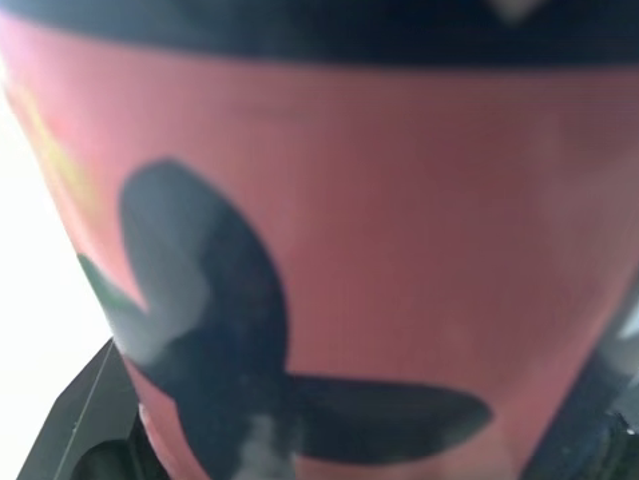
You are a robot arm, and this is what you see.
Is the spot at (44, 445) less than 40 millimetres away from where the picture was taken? No.
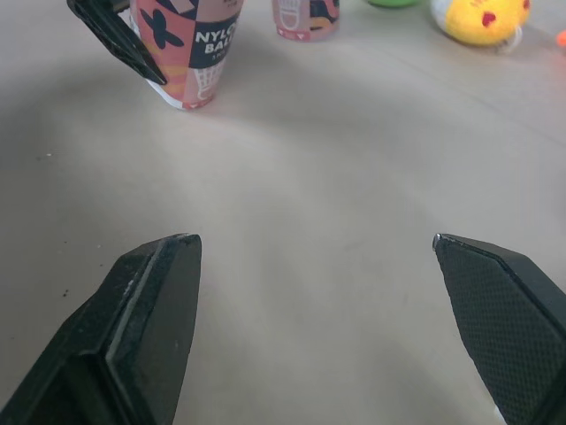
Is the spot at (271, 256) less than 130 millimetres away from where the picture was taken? No.
